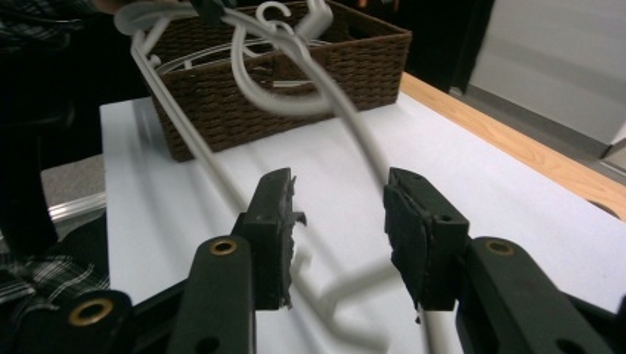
Query: Report the point-to-point distance between the point at x=492, y=251 and the point at x=434, y=167. Answer in centimeters. No need to be exact. Answer in a sentence.
Result: Going straight from the point at x=492, y=251 to the point at x=434, y=167 covers 38 centimeters.
Query: Can you tell how much farther the camera is from the point at x=352, y=39 than from the point at x=219, y=191? Answer in centimeters. No need to be exact. Answer in a sentence.
Result: The depth gap between the point at x=219, y=191 and the farther point at x=352, y=39 is 24 centimeters.
Query: Range to the point at x=434, y=167? Answer in centimeters. No need to be exact. Answer in a sentence.
Result: From the viewpoint of this photo, the point at x=434, y=167 is 42 centimeters away.
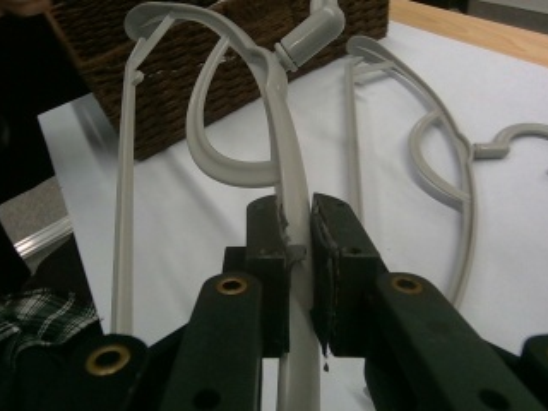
Query: Report the point-to-point distance between the point at x=367, y=346 and the point at x=398, y=319. Answer in centimeters. No need to be exact. Answer in a sentence.
Result: Going straight from the point at x=367, y=346 to the point at x=398, y=319 covers 2 centimeters.
Query: Can you tell how much farther the camera is from the point at x=314, y=245 than from the point at x=398, y=319? Answer in centimeters. No need to be exact. Answer in a sentence.
Result: The depth gap between the point at x=398, y=319 and the farther point at x=314, y=245 is 3 centimeters.
Query: Range to the point at x=41, y=153? Answer in centimeters. No need to be exact. Answer in a sentence.
Result: From the viewpoint of this photo, the point at x=41, y=153 is 124 centimeters away.
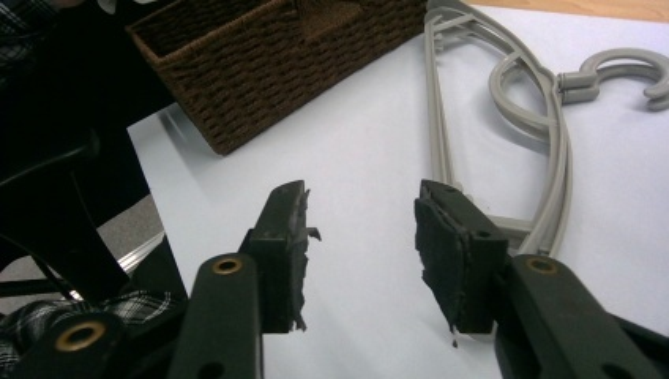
Query: Report the point-to-point distance between the point at x=660, y=201 and the point at x=133, y=313. Answer in centimeters. No need to be exact. Answer in a sentence.
Result: Going straight from the point at x=660, y=201 to the point at x=133, y=313 covers 48 centimeters.
Query: Can you tell how much farther the camera is from the point at x=138, y=270 than from the point at x=570, y=93? Answer in centimeters. No need to be exact. Answer in a sentence.
Result: The depth gap between the point at x=570, y=93 and the farther point at x=138, y=270 is 15 centimeters.
Query: Range to the point at x=417, y=65? Answer in centimeters. No need to be exact. Answer in a sentence.
Result: From the viewpoint of this photo, the point at x=417, y=65 is 42 centimeters away.
